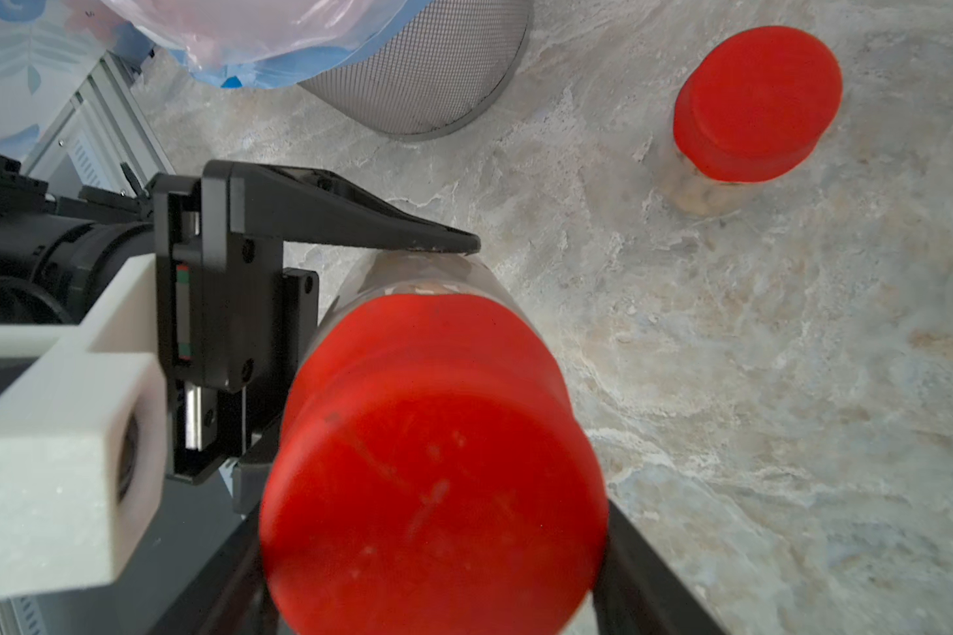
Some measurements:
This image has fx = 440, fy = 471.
Should the gripper go up or down in the onboard camera view so it's aimed squarely at the red lid at pixel [760, 96]?
Up.
Along the line the hand is pointing, how far ahead of the fingertips does the red lid at pixel [760, 96] lie?
6.9 in.
I need to center on the red lid at pixel [760, 96]. Shift left or right?
Right.
